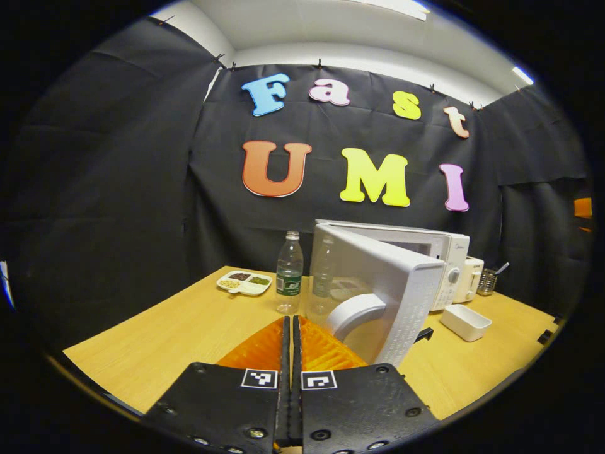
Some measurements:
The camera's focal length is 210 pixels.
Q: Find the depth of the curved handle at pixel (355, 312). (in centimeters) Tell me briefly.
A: 12.8 cm.
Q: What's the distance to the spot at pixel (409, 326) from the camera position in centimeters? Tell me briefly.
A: Estimated at 11.5 cm.
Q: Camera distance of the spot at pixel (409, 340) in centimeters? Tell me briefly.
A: Its depth is about 11.7 cm.
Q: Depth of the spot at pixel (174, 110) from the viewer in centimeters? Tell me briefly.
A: About 61.4 cm from the camera.
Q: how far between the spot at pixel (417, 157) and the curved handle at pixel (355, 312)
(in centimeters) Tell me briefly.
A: Best guess: 107.6 cm.
